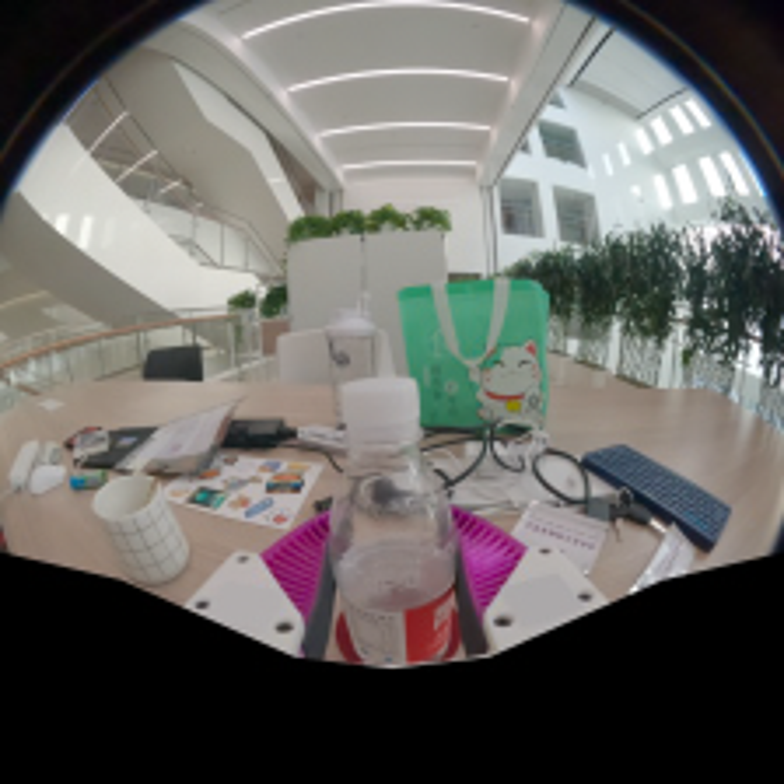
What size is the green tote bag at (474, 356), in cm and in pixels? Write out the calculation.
Actual span ~ 22.8 cm
Endpoints: (474, 285), (474, 425)
Apparent span = 425 - 285 = 140 px
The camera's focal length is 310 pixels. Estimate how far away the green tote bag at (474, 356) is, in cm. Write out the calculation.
Distance from the camera = focal length * actual span / apparent span = 310 * 22.8 / 140 = 50.5 cm
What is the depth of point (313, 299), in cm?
275.7
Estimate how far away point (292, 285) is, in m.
2.74
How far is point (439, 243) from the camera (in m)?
2.59
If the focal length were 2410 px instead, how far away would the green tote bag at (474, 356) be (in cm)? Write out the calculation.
Distance from the camera = focal length * actual span / apparent span = 2410 * 22.8 / 140 = 392.5 cm
